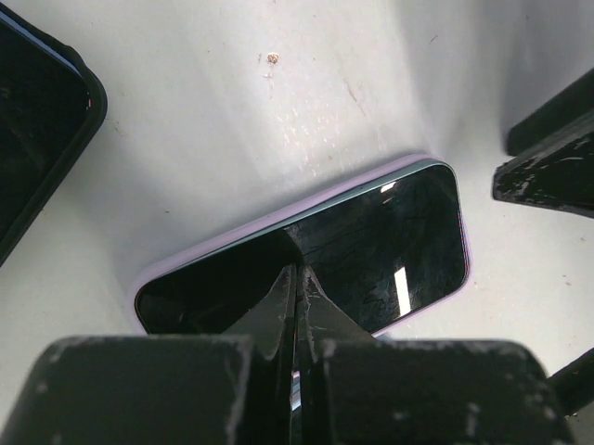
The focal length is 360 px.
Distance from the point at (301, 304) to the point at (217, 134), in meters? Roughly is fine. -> ~0.08 meters
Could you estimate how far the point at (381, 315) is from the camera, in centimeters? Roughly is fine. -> ~17 centimeters
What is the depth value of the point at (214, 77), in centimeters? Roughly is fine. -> ~14 centimeters
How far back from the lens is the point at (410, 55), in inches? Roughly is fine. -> ~6 inches
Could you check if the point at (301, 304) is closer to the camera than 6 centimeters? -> No
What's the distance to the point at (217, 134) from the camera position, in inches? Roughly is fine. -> ~6 inches
